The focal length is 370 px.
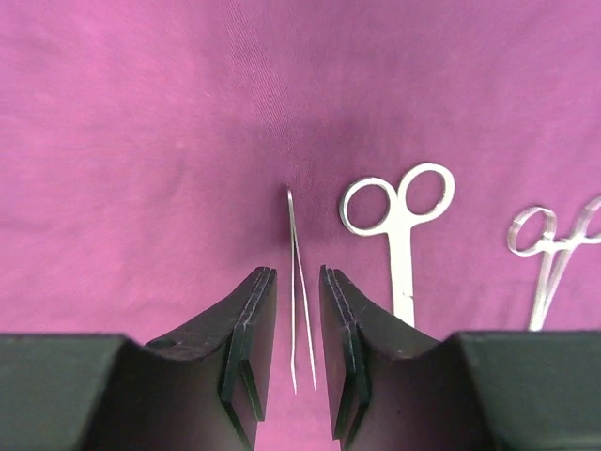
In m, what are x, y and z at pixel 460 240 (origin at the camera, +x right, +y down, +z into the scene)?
(0.080, 0.008, 0.182)

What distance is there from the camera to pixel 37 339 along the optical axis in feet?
0.109

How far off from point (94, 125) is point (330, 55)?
0.287 feet

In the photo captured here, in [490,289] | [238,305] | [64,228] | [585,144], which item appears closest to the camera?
[238,305]

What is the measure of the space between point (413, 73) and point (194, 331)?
4.71 inches

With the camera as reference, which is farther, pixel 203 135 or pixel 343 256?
pixel 343 256

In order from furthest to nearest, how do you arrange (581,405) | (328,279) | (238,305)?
(328,279), (238,305), (581,405)

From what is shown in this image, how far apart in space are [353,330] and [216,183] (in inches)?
3.50

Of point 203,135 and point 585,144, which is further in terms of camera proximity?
point 585,144

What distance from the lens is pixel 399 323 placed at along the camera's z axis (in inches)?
3.41

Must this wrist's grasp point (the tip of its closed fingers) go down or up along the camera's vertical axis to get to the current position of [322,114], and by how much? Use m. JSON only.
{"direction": "up", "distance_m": 0.061}

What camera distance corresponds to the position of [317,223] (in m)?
0.164

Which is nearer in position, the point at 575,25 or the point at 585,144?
the point at 575,25

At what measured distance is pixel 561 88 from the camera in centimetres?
15.2

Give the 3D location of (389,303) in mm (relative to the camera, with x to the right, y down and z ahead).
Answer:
(48, 42, 195)

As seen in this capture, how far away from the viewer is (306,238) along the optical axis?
0.548 feet

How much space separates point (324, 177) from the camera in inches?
6.06

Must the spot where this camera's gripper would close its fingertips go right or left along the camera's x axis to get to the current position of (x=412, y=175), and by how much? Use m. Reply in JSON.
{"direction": "right", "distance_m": 0.052}

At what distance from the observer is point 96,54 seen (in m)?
0.120

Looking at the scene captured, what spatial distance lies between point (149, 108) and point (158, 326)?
0.103 m

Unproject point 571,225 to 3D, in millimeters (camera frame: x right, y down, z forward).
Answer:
(142, 1, 190)

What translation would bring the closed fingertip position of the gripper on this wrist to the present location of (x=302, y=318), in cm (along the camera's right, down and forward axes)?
(0.5, 3.0, 4.1)

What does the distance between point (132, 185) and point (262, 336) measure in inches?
3.15

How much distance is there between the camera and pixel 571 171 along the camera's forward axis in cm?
17.3

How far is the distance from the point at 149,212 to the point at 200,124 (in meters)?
0.042

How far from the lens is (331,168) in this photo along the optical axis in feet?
0.501

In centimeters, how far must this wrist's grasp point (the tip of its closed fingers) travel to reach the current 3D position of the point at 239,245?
2.8
